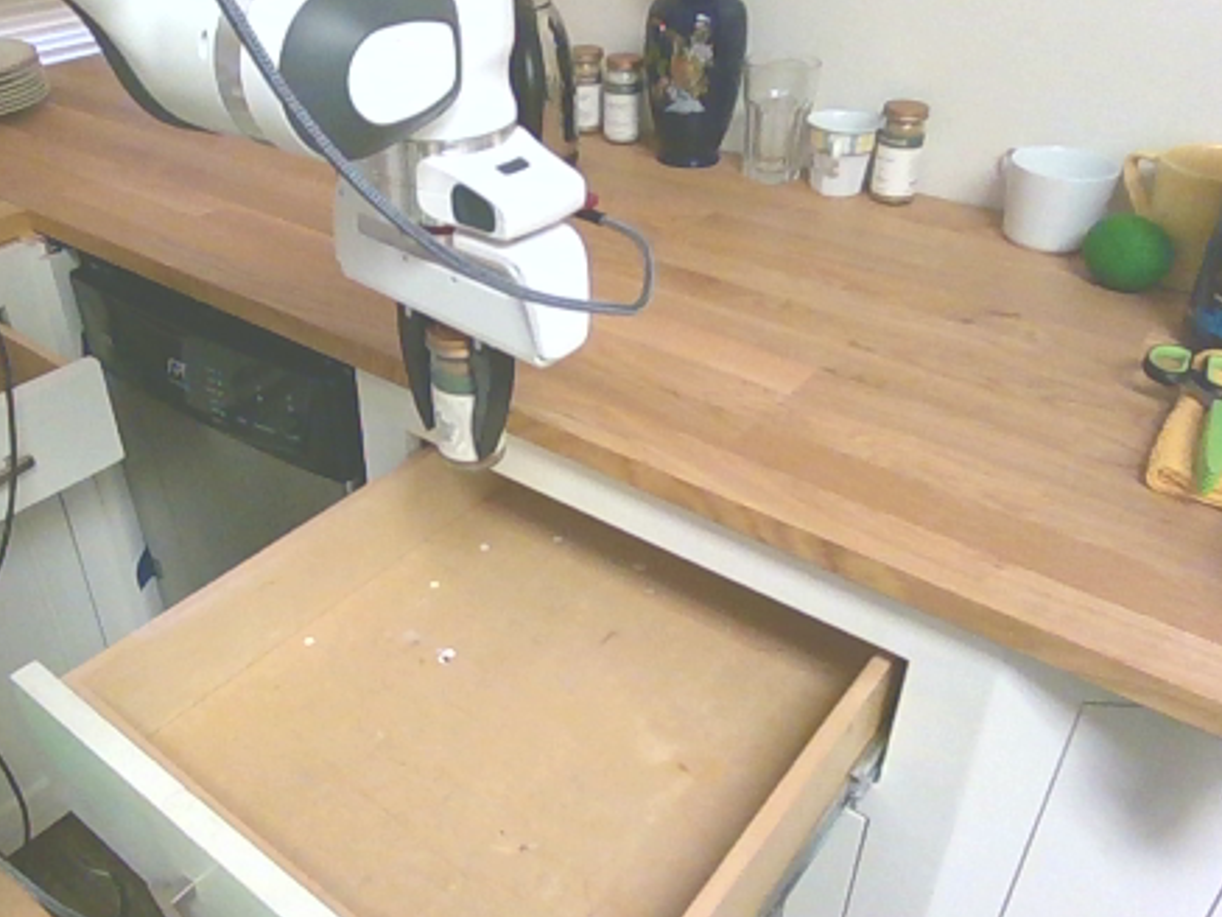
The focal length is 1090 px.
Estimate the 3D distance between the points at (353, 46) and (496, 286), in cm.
17.5
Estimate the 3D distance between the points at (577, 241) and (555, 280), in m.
0.028
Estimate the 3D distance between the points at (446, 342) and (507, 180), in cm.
16.2
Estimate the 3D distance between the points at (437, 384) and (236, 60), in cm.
28.0
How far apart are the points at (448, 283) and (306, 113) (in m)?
0.176
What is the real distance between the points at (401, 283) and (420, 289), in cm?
1.9
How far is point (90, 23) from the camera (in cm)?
54.9
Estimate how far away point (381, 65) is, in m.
0.510
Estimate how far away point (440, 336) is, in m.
0.724
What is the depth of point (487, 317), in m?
0.647
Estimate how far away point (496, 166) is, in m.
0.602
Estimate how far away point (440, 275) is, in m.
0.663
